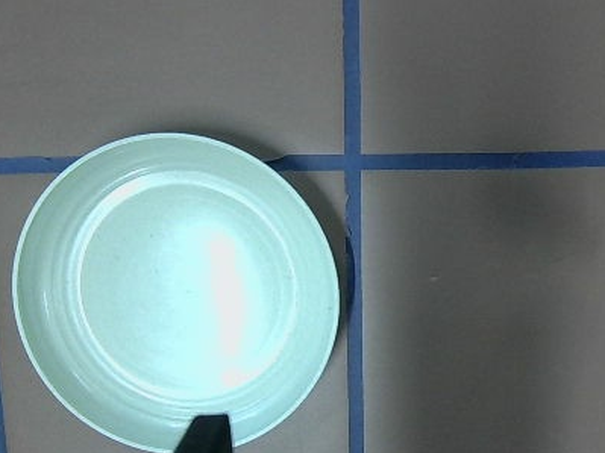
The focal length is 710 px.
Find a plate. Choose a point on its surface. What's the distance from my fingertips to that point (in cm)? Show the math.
Where the fingertips would meet: pixel (443, 433), depth ≈ 15.9 cm
Plate: pixel (176, 294), depth ≈ 44.3 cm
Ahead = object depth − fingertip depth = 44.3 − 15.9 = 28.4 cm
Right of the fingertips ≈ -14.6 cm
Down from the fingertips ≈ -1.8 cm
Straight-line distance = √(ahead² + right² + down²) = √(28.4² + (-14.6)² + (-1.8)²) = 32.0 cm
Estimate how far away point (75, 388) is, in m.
0.44
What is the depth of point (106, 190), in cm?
42.5
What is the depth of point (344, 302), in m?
0.45
